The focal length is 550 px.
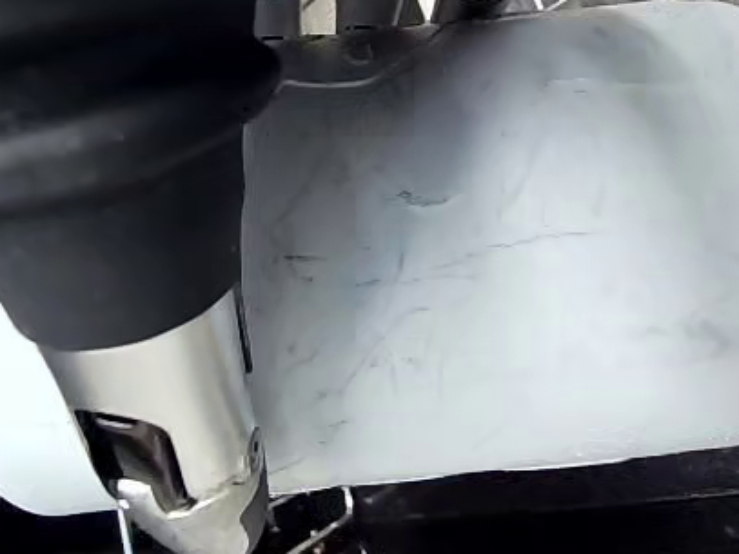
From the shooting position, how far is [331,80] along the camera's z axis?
80 millimetres

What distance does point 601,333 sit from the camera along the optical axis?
8.6 centimetres

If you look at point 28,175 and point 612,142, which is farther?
point 612,142

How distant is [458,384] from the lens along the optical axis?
0.273ft

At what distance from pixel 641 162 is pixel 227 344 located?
0.07 metres

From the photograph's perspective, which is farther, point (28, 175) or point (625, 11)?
point (625, 11)

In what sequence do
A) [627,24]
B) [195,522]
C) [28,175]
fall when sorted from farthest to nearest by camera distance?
[627,24]
[195,522]
[28,175]

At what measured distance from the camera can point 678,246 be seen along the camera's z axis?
0.09m

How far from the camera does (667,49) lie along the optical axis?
0.09 m

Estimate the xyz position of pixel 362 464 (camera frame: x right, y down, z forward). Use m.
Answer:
(-0.001, 0.028, 0.087)

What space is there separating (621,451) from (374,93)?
0.224 ft

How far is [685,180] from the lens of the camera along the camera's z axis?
0.09 m

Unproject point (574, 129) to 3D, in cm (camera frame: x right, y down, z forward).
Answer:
(3.0, -2.2, 8.6)

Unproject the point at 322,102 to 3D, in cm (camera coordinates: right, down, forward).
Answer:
(-0.7, -2.5, 7.8)

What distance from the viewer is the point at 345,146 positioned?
0.259ft

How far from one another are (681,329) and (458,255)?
0.120 feet

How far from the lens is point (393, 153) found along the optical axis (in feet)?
0.26

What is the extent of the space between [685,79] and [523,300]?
4.4 cm

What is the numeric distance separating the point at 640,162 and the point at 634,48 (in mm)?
18

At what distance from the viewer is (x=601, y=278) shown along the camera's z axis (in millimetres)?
87

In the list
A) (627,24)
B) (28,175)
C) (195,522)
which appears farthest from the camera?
(627,24)
